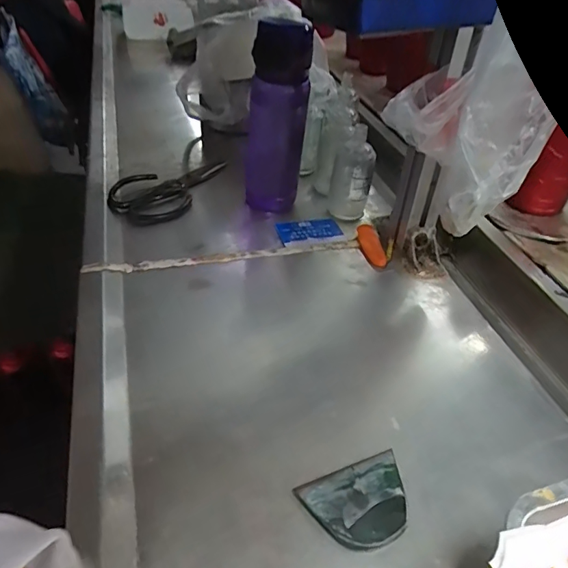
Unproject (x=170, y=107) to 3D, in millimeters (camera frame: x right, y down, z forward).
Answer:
(-207, -323, 857)

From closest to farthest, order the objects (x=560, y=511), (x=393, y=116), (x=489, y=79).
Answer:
(x=560, y=511) → (x=489, y=79) → (x=393, y=116)

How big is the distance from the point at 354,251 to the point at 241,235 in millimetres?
153

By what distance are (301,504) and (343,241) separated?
1.151 ft

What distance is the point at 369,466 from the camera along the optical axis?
1.193 feet

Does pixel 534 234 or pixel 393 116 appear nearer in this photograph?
pixel 393 116

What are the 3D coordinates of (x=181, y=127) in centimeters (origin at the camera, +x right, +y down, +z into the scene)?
(-20.4, -31.1, 93.3)

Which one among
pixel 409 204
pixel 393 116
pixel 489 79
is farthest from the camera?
pixel 409 204

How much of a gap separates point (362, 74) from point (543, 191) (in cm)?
65.0

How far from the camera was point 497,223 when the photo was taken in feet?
1.97

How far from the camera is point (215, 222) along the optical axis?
651 millimetres

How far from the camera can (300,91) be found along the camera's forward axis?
56.2 cm

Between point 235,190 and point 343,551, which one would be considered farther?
point 235,190

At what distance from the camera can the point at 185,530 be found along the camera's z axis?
32.0cm

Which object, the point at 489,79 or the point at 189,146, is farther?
the point at 189,146

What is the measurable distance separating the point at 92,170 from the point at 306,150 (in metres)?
0.32

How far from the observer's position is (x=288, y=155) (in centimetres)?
59.9

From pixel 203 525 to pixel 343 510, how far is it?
0.10 meters

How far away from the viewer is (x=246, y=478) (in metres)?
0.35

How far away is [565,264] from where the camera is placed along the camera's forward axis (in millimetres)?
554

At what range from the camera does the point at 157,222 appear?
2.019ft

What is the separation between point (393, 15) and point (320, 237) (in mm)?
285

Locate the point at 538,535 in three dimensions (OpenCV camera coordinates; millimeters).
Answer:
(152, 150, 280)
